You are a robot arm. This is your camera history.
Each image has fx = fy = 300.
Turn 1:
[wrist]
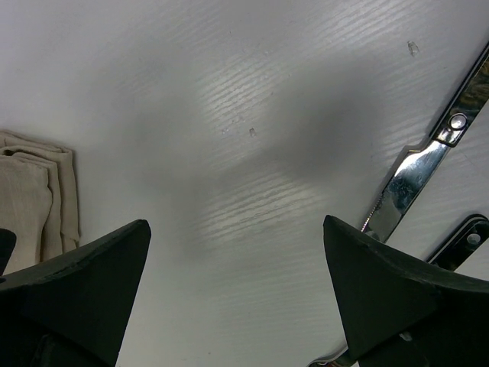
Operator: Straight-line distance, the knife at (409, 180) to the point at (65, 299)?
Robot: ~165 mm.
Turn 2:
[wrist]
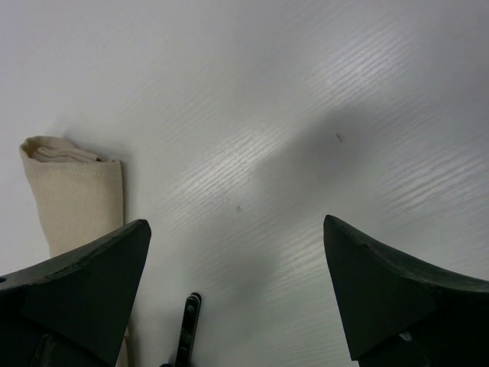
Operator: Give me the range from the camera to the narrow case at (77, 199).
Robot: ~250 mm.
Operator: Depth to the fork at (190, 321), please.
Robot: ~268 mm.
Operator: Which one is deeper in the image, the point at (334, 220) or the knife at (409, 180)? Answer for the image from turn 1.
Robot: The knife at (409, 180).
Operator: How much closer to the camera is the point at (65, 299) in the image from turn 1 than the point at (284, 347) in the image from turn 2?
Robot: 170 mm.
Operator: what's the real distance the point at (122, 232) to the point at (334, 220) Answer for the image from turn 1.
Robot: ~90 mm.
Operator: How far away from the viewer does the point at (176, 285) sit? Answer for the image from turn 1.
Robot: ~244 mm.
